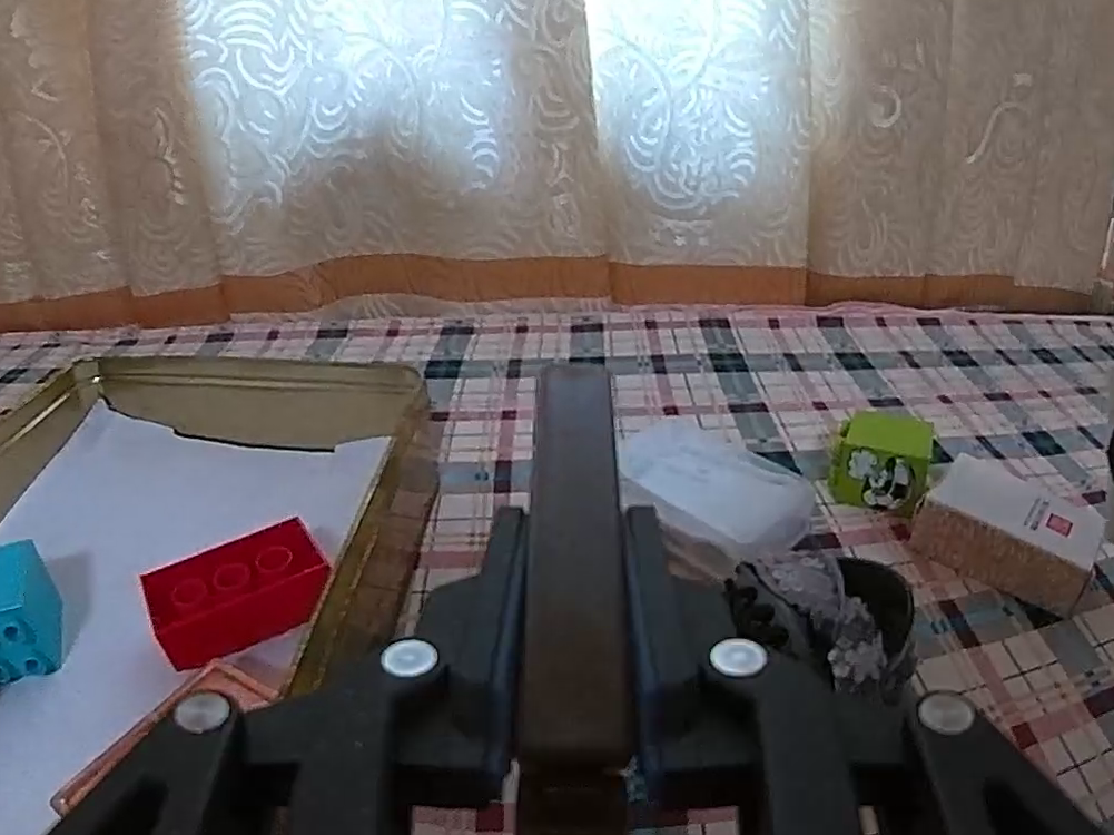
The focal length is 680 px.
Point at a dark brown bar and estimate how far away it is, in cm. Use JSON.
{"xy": [578, 723], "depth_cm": 7.9}
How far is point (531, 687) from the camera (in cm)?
8.3
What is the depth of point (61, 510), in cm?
23.6
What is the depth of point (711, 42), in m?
0.389
